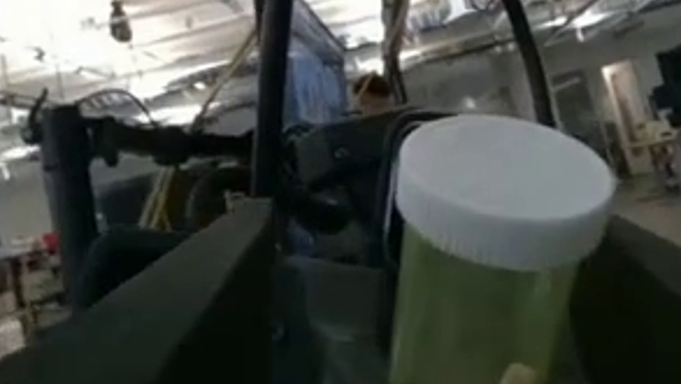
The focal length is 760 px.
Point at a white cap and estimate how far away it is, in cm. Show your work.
Location: (503, 182)
Endpoints: (398, 172), (606, 214)
Span in pixels = sqrt((606 - 398)^2 + (214 - 172)^2) = 212 px
True span: about 2.4 cm
Depth = focal length * true span / span in pixels = 760 * 2.4 / 212 = 8.6 cm
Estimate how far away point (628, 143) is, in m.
5.441
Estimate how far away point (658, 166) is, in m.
5.401
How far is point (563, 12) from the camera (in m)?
5.604
